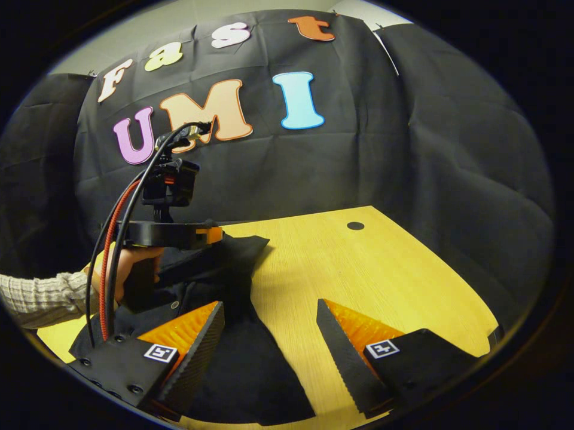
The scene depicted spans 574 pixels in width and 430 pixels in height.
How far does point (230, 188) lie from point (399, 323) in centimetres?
72.6

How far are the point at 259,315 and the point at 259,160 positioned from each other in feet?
1.99

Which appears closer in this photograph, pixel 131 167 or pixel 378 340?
pixel 378 340

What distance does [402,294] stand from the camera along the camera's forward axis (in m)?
0.28

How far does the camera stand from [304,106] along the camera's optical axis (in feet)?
2.12

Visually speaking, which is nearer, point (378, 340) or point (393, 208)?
point (378, 340)

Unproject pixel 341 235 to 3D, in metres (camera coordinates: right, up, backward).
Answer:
(0.146, -0.057, -0.513)

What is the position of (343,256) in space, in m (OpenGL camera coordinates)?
(0.127, -0.101, -0.417)

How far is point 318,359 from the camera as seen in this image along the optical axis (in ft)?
0.61

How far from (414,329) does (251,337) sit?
0.813 ft

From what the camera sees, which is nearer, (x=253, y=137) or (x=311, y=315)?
(x=311, y=315)

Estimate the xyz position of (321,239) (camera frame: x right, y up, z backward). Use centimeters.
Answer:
(9.0, -6.9, -50.2)

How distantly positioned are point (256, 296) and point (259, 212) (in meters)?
0.50

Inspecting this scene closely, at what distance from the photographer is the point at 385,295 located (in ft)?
0.94

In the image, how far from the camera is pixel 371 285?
31.7 centimetres

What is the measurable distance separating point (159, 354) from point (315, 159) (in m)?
0.75

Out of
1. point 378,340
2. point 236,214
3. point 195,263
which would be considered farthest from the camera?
point 236,214

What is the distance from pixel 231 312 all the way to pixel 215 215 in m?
0.57

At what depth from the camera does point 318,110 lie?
0.65 meters

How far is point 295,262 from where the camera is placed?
0.41m

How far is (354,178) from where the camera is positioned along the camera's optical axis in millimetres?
745

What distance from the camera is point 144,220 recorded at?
2.517 feet

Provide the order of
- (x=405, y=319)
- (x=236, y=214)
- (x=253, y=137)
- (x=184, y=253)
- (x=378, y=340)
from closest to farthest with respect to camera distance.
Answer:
(x=378, y=340)
(x=405, y=319)
(x=184, y=253)
(x=253, y=137)
(x=236, y=214)
